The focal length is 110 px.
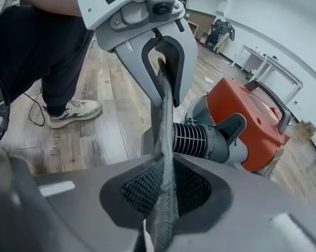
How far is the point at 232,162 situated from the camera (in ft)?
0.52

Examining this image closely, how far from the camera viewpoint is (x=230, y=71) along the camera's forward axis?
1878 millimetres

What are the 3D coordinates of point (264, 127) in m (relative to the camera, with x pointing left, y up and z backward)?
(-0.169, -0.012, -0.126)

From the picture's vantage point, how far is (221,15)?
6.803ft

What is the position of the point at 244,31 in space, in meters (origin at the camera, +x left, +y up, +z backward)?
(-2.724, 2.872, -1.843)

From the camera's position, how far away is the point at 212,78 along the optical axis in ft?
4.20

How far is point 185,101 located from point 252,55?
3.45 metres

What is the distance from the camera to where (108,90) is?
66.0 centimetres

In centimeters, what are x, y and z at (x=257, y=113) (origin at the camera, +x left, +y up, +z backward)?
(-17.5, 1.3, -14.2)

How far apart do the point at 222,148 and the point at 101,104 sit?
0.59m

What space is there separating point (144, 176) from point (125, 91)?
0.71 metres

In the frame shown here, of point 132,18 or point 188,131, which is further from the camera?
point 188,131

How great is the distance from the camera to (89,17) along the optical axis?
0.174ft

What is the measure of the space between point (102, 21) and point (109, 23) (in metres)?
0.01

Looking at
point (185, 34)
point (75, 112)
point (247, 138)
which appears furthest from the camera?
point (75, 112)

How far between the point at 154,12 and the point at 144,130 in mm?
534

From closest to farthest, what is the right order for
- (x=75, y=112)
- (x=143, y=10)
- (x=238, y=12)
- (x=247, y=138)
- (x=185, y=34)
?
1. (x=143, y=10)
2. (x=185, y=34)
3. (x=247, y=138)
4. (x=75, y=112)
5. (x=238, y=12)

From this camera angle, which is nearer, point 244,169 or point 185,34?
point 185,34

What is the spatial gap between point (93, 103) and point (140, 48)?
1.707ft

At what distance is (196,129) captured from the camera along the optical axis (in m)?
0.15

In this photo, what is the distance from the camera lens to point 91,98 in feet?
1.92

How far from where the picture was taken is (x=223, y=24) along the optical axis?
2051 millimetres

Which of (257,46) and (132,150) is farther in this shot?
(257,46)
